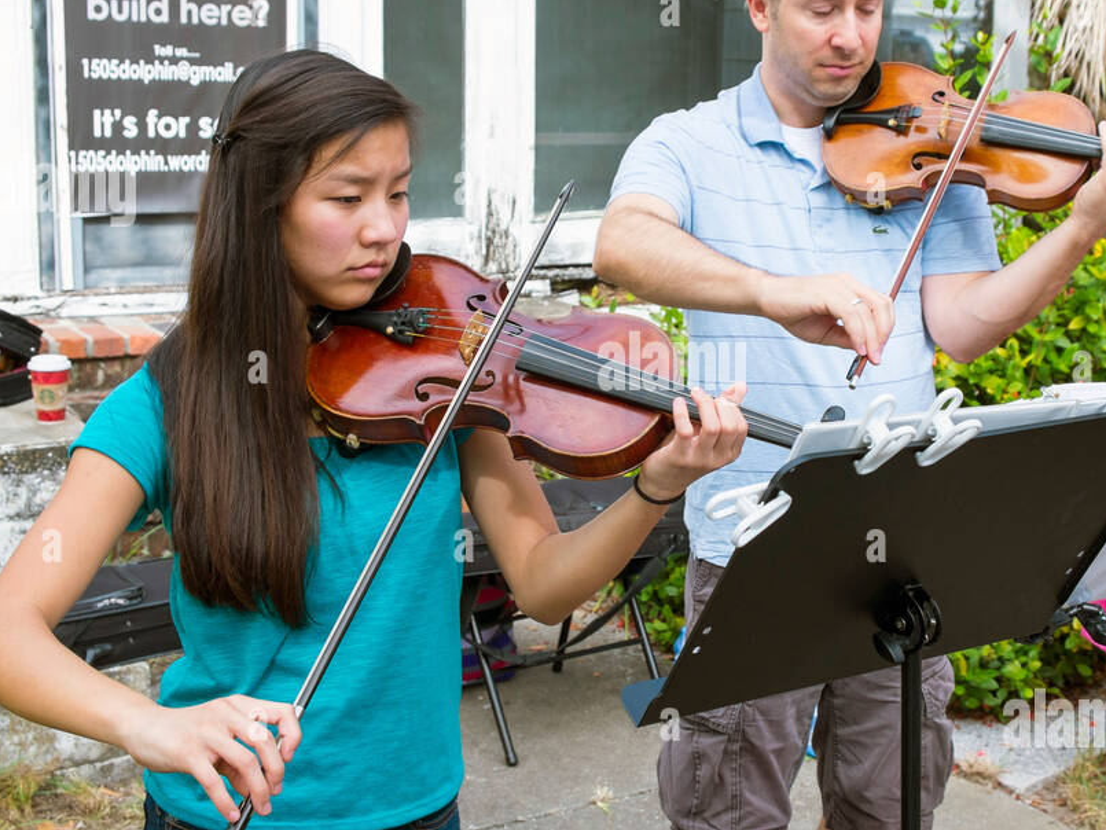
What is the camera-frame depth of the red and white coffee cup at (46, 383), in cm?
400.8
